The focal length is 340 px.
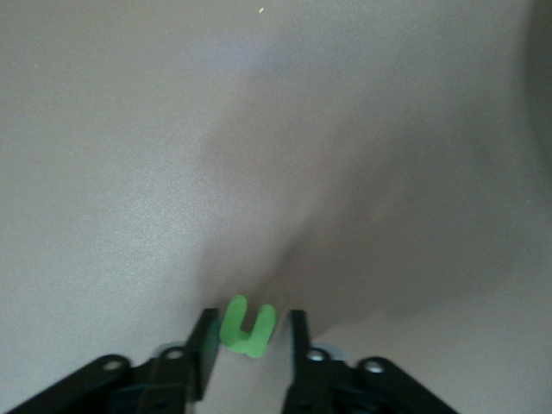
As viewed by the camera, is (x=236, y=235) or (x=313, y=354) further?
(x=236, y=235)

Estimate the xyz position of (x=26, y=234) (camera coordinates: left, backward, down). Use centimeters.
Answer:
(12.1, -15.9, 1.2)

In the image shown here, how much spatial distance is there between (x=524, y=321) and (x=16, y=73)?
0.266 m

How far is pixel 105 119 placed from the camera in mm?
153

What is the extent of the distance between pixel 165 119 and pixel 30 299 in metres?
0.111

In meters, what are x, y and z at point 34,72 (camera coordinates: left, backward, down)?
(0.111, -0.151, -0.062)

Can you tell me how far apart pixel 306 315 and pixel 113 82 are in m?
0.141

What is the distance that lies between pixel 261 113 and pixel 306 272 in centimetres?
7.7

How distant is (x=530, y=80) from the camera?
0.486 feet

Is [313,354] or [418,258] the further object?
[418,258]

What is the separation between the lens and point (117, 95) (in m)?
0.151

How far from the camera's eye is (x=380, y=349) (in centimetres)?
16.3

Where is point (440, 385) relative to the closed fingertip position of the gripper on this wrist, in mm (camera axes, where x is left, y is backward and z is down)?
(-92, -2, 29)

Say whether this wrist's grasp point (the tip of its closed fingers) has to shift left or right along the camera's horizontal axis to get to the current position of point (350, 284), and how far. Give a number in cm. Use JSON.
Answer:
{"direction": "right", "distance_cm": 4.6}

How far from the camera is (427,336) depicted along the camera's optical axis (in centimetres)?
16.3

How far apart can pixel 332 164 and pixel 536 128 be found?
9.4 cm

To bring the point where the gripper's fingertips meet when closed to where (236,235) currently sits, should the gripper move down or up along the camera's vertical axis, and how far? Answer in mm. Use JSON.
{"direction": "up", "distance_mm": 47}

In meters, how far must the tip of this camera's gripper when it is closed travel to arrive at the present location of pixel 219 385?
0.035

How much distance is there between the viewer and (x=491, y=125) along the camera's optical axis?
0.494ft

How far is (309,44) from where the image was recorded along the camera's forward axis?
14.8 cm

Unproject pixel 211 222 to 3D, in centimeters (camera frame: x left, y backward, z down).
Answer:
(3.1, -15.7, 0.6)

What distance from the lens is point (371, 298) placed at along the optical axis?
0.527ft

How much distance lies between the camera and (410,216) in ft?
0.512

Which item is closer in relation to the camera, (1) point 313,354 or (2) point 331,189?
(1) point 313,354

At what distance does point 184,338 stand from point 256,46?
142 mm
